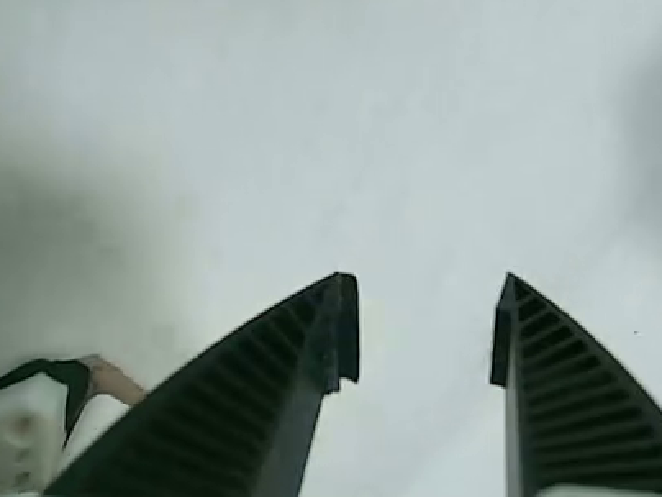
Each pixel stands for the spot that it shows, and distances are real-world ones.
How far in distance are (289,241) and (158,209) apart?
37 mm

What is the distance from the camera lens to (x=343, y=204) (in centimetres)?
21.3

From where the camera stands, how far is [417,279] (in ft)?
0.725

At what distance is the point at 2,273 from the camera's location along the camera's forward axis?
21.5 centimetres

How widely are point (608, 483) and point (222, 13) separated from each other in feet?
0.508

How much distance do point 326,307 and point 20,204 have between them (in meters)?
0.123

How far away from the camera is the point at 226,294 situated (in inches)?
8.66

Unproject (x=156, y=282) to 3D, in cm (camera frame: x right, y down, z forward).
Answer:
(-4.9, 1.0, 21.8)

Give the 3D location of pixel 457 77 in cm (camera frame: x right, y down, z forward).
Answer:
(3.5, -4.8, 20.2)

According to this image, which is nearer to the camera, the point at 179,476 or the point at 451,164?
the point at 179,476

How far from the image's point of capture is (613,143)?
209 mm

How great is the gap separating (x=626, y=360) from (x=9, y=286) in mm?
186

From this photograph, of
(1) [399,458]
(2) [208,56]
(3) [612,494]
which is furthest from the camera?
(1) [399,458]

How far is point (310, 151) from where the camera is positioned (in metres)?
0.208

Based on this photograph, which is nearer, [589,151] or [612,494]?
[612,494]

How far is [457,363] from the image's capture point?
23.0cm

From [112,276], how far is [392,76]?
0.318ft

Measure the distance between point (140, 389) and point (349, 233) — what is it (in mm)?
77

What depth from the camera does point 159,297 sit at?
22.0cm

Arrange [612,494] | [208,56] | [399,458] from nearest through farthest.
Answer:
[612,494] < [208,56] < [399,458]

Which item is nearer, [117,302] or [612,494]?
[612,494]

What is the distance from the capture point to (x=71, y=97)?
20.1 centimetres

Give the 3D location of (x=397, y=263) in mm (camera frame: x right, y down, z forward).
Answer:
(20, 4, 219)
